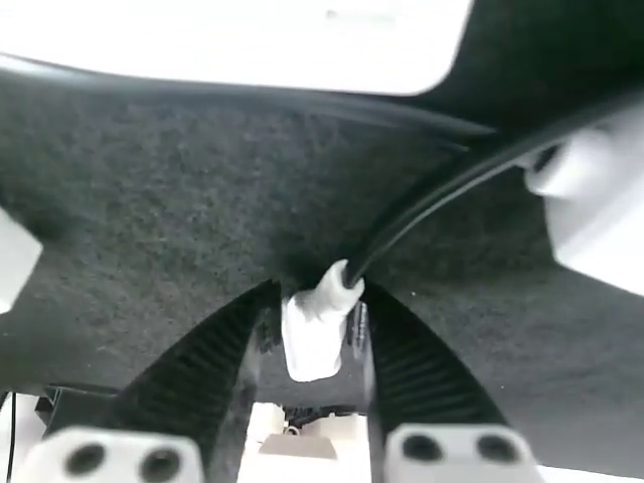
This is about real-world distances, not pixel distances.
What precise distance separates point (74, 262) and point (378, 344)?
0.09m

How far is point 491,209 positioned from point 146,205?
7.6 centimetres

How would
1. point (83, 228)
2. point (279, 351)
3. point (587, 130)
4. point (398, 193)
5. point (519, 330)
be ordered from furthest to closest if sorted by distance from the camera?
point (279, 351) → point (519, 330) → point (83, 228) → point (398, 193) → point (587, 130)

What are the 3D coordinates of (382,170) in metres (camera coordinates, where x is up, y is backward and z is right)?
(0.012, -0.088, 0.013)

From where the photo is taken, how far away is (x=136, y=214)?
0.351 ft

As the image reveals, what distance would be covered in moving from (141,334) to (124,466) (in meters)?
0.11

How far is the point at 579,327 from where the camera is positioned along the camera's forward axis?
14.1 cm

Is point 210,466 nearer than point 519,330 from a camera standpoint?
Yes

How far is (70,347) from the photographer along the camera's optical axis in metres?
0.20

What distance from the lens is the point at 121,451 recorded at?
75 millimetres

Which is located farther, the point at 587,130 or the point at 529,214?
the point at 529,214

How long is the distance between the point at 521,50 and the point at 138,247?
0.321 feet

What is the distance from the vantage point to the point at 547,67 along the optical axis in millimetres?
67

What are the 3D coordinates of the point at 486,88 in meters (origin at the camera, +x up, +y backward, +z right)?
(0.023, -0.071, 0.026)

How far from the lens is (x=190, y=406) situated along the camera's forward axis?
86 mm

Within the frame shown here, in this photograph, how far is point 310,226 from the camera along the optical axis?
0.348 feet

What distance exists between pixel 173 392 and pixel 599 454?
1.096 ft

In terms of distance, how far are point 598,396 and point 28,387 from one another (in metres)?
0.30

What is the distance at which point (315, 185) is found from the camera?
93mm

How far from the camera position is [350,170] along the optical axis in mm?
89

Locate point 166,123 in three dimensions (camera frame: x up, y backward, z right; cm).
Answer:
(2.0, -8.2, -2.7)

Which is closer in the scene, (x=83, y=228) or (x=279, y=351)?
(x=83, y=228)

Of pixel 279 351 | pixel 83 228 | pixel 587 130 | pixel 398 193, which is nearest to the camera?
pixel 587 130
